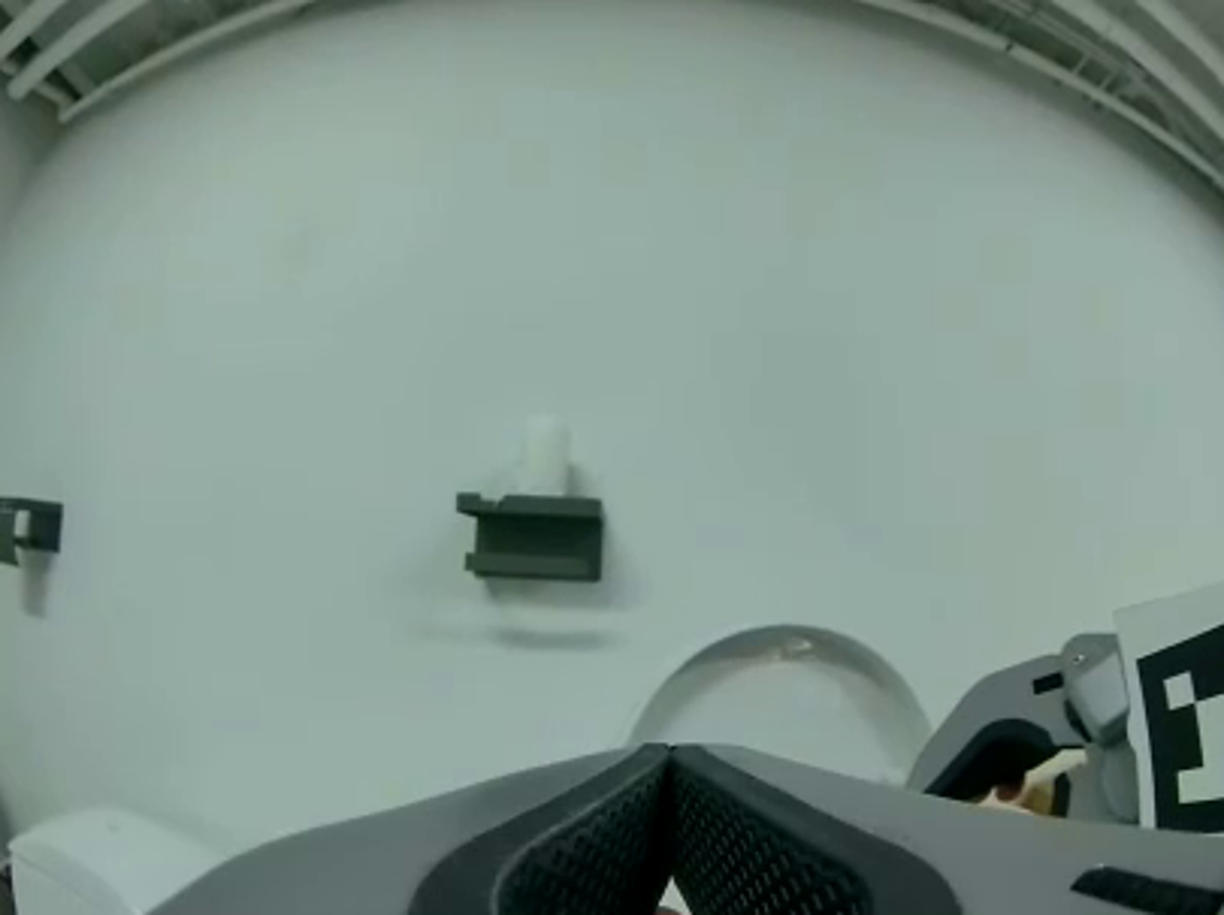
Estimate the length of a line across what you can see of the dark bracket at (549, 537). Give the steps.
Physical size ≈ 16.7 cm
Edge pixels: (474, 535), (601, 540)
Apparent size = √((601 - 474)² + (540 - 535)²) = 127 px
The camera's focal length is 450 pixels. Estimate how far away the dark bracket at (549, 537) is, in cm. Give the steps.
Distance = focal length · physical size / apparent size = 450 · 16.7 / 127 = 59.2 cm
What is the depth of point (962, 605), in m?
0.62
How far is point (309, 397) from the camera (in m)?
0.58
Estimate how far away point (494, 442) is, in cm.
59.2
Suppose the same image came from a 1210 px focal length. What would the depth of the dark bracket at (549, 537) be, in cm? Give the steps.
Distance = focal length · physical size / apparent size = 1210 · 16.7 / 127 = 159.1 cm
